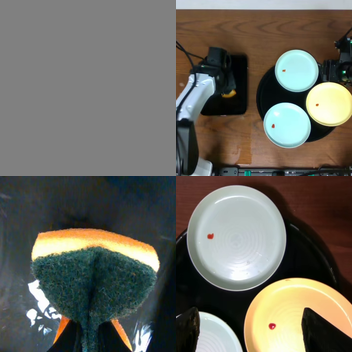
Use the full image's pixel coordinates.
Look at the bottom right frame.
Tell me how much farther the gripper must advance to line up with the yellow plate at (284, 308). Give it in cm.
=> I'd say 14.9 cm.
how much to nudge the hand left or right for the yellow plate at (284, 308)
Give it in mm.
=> Approximately 62 mm right.
